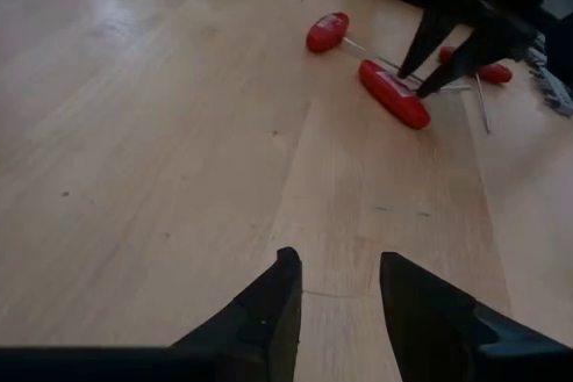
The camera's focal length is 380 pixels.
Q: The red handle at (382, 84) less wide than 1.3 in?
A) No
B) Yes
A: B)
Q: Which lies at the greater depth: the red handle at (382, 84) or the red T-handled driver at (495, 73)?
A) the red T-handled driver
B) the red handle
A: A)
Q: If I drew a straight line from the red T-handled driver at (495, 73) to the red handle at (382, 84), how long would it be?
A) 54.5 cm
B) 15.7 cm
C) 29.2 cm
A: B)
